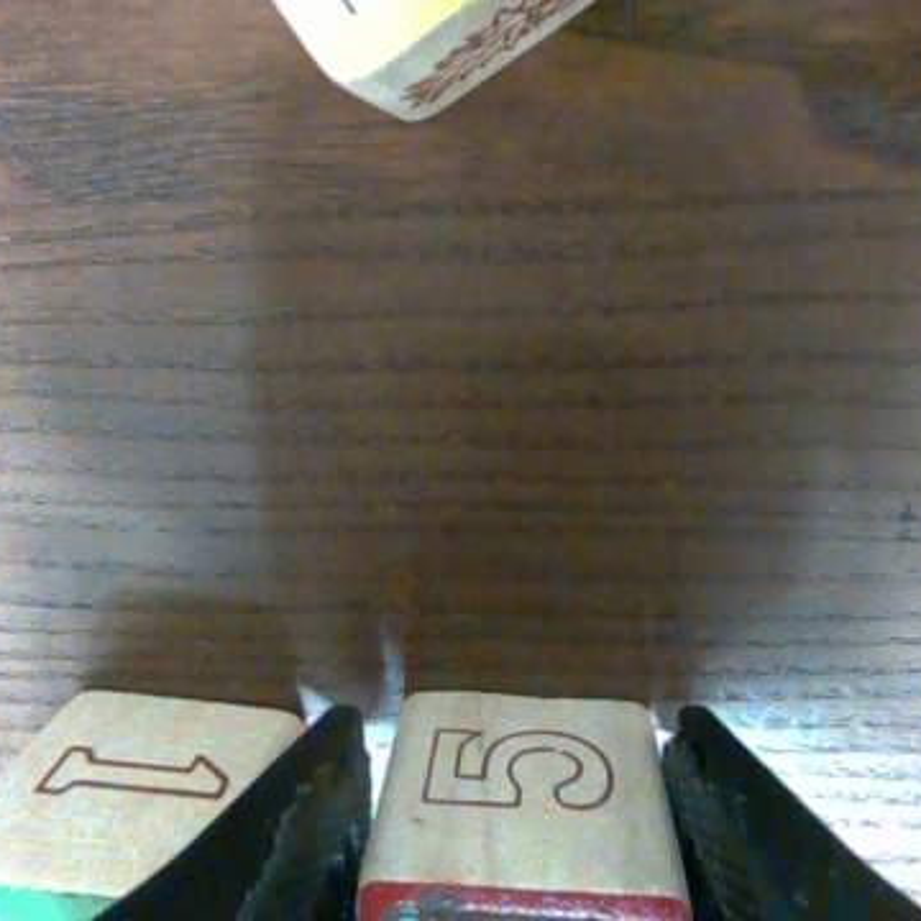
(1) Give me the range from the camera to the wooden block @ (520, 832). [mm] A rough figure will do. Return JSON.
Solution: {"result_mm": 76}
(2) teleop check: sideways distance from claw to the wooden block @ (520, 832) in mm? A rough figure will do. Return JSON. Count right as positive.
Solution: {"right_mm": 2}
